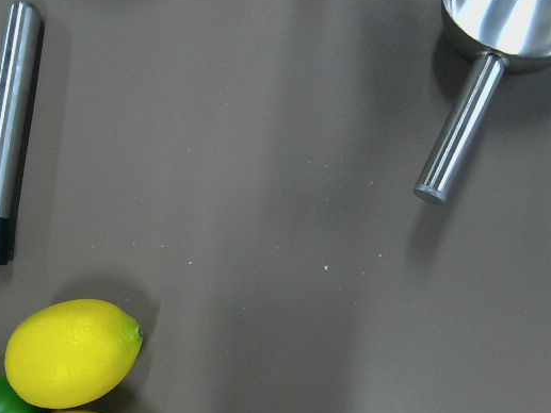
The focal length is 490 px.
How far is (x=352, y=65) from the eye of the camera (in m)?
0.348

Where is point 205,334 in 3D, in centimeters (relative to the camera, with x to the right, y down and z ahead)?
(-4.9, 9.0, 34.8)

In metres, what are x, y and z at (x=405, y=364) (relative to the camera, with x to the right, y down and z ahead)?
(0.085, 0.103, 0.322)

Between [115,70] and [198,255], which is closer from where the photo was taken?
[198,255]

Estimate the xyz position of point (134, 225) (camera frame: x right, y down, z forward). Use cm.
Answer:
(-10.4, 1.4, 36.6)

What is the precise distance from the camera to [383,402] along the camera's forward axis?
322 millimetres

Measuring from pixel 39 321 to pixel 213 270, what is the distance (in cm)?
11.5

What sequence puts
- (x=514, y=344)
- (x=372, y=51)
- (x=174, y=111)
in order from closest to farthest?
1. (x=514, y=344)
2. (x=372, y=51)
3. (x=174, y=111)

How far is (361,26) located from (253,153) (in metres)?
0.120

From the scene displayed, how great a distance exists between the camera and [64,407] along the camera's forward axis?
1.044 ft

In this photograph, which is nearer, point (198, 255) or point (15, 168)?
point (198, 255)

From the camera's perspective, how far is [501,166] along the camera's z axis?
32.3 centimetres

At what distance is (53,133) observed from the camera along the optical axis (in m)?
0.387

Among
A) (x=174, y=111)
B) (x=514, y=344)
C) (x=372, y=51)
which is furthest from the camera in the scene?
(x=174, y=111)

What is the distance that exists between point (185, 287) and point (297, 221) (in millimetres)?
93

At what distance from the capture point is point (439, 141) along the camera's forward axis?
28.3cm

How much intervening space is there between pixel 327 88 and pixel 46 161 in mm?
224

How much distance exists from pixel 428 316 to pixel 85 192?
0.865 feet

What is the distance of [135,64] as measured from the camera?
14.96 inches

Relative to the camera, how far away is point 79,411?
335 mm

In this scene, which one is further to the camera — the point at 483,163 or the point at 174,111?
the point at 174,111

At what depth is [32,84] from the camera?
0.395 metres

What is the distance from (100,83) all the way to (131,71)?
0.027 meters
